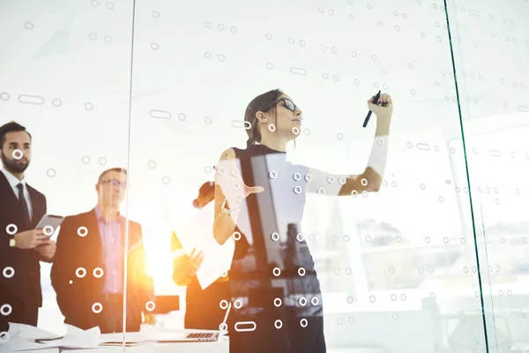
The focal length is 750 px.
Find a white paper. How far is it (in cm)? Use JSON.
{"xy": [206, 245], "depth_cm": 339.1}
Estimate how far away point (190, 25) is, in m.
3.587
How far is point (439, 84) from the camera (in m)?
4.165
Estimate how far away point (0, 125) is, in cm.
311.6
